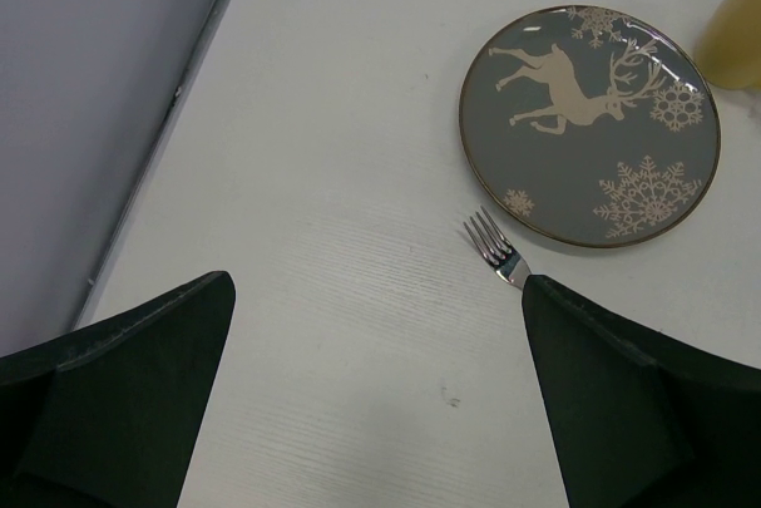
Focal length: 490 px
Is the fork at column 492, row 247 positioned to the left or right of the gripper in this frame? Right.
How close are the fingertips to the cup at column 759, row 24, distance-wise? Answer in centimeters. Roughly is fine. ~37 centimeters.
What's the remaining forward stroke to the fork at column 492, row 247? Answer in centimeters. Roughly is fine. ~15 centimeters.
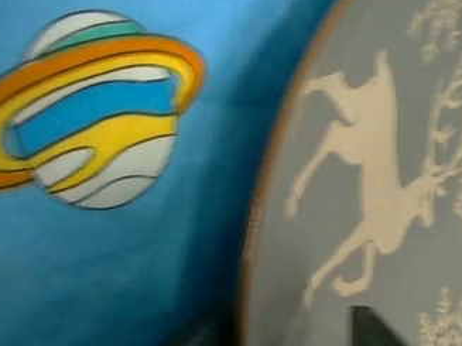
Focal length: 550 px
Is the plate at column 387, row 160 positioned to the left or right of the gripper in this frame? Right.
What's the remaining forward stroke to the plate at column 387, row 160? Answer in centimeters. Roughly is fine. ~7 centimeters.
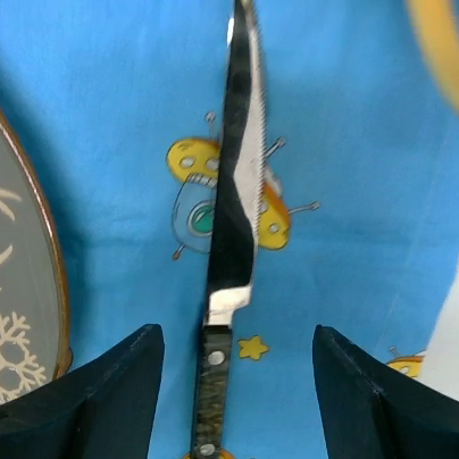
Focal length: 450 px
What's the remaining forward stroke to the serrated knife at column 224, row 272? Answer in centimeters. Roughly is fine. ~2 centimeters.
